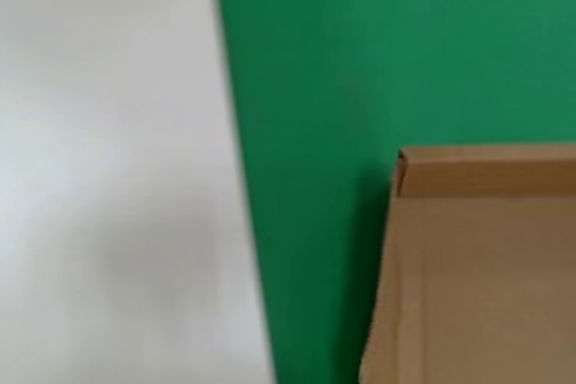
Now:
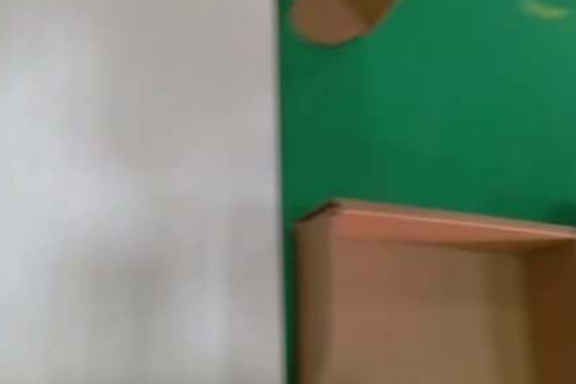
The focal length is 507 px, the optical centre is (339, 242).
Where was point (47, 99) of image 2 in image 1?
out of view
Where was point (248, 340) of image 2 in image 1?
[216, 308]
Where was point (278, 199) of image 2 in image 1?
[235, 118]
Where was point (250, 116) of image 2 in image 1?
[181, 12]
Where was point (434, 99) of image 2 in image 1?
out of view
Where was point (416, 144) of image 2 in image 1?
[411, 30]
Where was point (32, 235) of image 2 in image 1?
out of view
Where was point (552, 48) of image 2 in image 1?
out of view
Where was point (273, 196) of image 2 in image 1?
[227, 115]
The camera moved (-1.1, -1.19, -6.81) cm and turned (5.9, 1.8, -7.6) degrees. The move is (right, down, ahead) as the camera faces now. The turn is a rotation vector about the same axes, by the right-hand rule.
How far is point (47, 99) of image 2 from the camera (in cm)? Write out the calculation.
Match in image 1: out of view, so can't triangulate
Depth by eye: about 23.8 cm
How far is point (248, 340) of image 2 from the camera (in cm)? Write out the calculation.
Match in image 1: (216, 308)
Lens distortion: small
Without the rotation = (216, 308) rotated by (-5.9, -1.8, 7.6) degrees = (185, 344)
Shift in x = 185 - 248 = -63 px
Pixels from centre = 185 - 339 = -154 px
Depth = (focal length * move right - pixels from centre * move ahead) / shift = (507 * (-1.1) - (-154) * (-6.81)) / (-63) = (-557.7 - 1048.74) / (-63) = -1606.44 / (-63) = 25.5 cm
